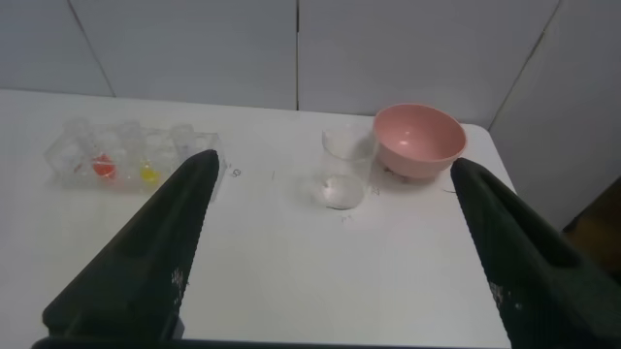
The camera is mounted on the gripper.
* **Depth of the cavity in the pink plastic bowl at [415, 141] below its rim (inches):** 2.5
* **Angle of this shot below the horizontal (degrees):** 47
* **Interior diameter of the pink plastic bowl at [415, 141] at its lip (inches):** 5.6
